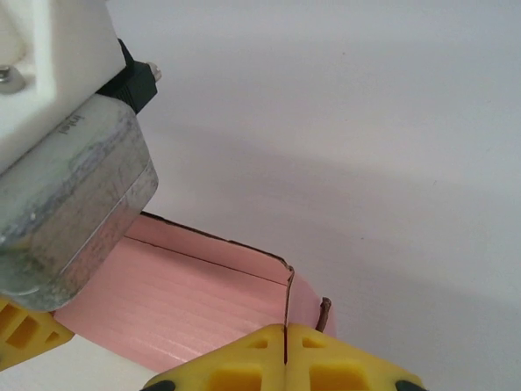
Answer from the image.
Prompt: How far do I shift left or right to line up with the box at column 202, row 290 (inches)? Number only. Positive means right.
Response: -1.2

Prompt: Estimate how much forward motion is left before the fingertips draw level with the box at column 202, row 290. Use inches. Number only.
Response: 1.2

